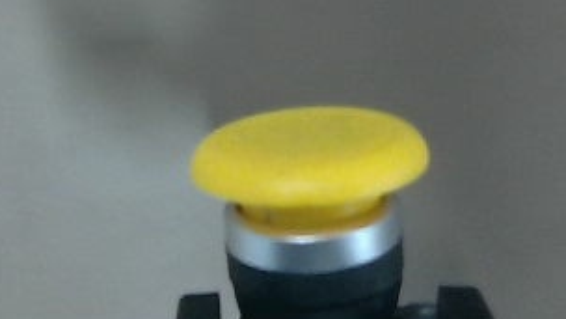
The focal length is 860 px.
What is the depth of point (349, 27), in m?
0.21
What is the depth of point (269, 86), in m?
0.21
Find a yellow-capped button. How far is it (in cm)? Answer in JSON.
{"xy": [308, 155], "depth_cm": 14.4}
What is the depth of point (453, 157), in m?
0.22
